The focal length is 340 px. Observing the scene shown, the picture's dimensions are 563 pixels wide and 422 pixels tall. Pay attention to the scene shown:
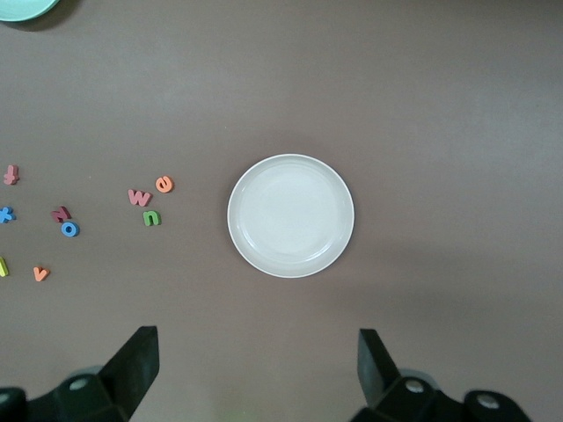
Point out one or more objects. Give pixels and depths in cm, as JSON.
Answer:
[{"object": "beige plate", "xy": [290, 215], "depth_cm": 55.2}]

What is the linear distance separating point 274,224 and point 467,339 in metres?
0.390

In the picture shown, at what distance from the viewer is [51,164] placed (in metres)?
0.557

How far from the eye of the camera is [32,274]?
0.594 metres

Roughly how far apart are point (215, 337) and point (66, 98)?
1.532 feet

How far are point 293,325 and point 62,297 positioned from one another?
41.4cm

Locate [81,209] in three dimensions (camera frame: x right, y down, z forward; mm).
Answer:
(-341, -5, 569)

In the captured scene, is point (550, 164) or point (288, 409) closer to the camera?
point (550, 164)

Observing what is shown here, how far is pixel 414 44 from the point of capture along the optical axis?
1.656 feet

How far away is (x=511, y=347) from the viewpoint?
0.583 m

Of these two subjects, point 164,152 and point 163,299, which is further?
point 163,299

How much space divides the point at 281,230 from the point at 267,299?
12.5 centimetres

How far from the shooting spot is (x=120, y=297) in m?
0.596

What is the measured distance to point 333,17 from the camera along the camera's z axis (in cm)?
50.2

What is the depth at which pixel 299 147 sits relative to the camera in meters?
0.538

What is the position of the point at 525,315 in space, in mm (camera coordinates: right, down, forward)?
(410, 175, 572)

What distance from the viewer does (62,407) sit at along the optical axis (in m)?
0.094

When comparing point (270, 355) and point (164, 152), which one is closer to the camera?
point (164, 152)
